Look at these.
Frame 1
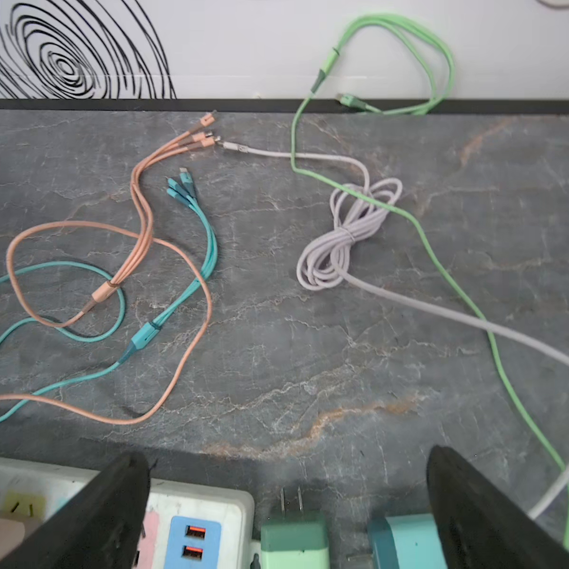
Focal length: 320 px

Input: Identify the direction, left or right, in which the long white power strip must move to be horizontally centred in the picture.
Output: right
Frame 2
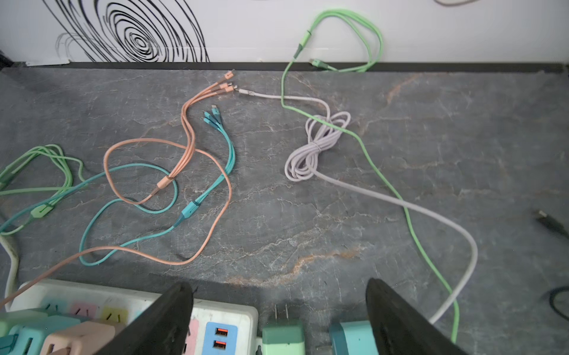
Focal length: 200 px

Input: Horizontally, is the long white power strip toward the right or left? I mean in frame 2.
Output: left
